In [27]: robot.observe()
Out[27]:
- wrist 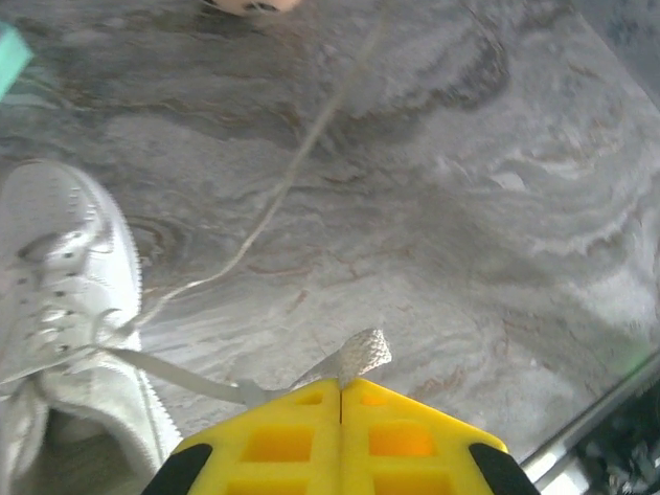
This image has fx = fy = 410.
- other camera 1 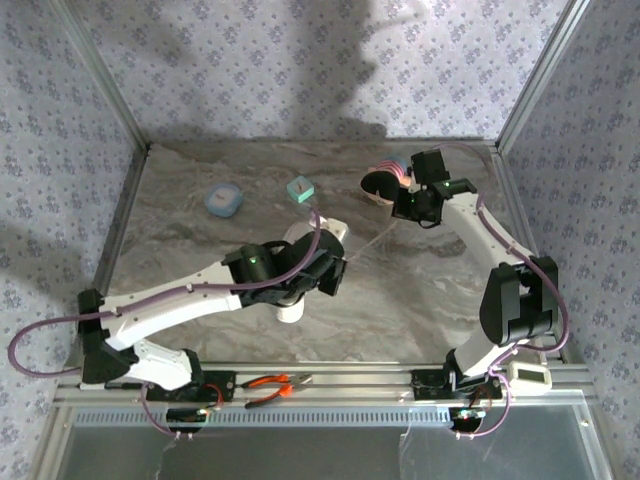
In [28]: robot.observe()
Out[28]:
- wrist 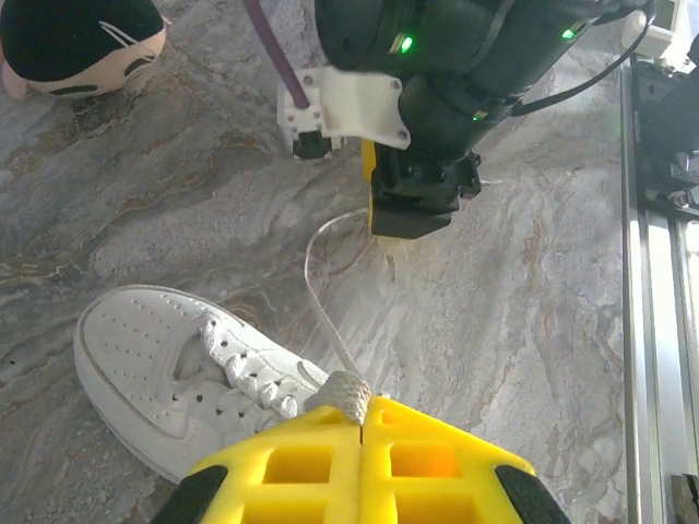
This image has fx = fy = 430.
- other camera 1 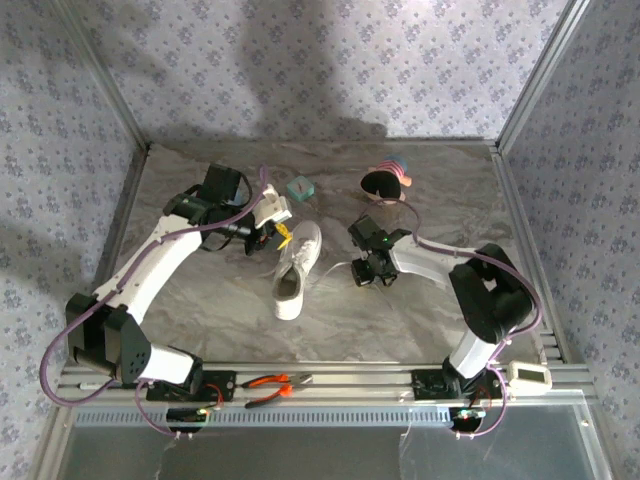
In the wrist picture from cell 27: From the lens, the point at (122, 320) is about 25.0 centimetres away.
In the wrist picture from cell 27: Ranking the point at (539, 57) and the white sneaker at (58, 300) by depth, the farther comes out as the point at (539, 57).
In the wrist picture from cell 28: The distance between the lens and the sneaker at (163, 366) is 22.7 centimetres.
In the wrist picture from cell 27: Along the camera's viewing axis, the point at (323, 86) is 39.8 centimetres out.
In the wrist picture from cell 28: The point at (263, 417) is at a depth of 20.5 centimetres.
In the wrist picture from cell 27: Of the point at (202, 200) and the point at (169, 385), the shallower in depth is the point at (169, 385).
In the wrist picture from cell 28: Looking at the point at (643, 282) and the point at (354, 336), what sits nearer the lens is the point at (354, 336).
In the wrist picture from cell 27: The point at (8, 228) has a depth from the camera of 26.1 centimetres.
